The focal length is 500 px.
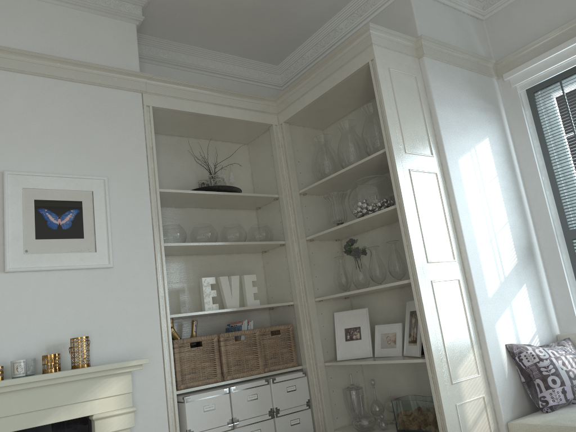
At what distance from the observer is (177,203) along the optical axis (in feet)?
10.6

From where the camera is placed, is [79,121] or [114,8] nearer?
[79,121]

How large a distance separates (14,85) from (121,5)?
33.5 inches

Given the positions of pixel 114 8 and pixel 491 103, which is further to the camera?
pixel 491 103

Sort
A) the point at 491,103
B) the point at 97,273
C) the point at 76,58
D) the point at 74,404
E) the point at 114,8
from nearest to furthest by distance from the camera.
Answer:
the point at 74,404 < the point at 97,273 < the point at 76,58 < the point at 114,8 < the point at 491,103

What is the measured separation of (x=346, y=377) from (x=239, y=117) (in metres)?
1.86

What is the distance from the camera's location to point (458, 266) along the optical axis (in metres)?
2.73

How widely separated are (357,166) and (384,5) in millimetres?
1137

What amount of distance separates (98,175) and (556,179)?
274cm

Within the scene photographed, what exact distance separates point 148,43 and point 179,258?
154 centimetres

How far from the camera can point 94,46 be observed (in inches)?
113

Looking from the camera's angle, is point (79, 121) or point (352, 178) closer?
point (79, 121)

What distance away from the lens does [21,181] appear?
2.45m

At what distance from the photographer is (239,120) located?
3367 millimetres

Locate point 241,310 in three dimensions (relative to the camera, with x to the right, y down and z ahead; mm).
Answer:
(-292, 597, 3143)

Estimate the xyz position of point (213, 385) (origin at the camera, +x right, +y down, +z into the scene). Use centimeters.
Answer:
(-42, 96, 282)

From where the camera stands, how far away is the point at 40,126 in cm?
259

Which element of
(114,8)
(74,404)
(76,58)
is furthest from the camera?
(114,8)

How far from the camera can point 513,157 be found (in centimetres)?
332

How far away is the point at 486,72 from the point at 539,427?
7.29ft

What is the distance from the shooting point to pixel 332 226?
354 centimetres

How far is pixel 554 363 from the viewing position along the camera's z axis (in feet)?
8.76

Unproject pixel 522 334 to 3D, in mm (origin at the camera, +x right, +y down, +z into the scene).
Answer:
(1342, 681, 2857)
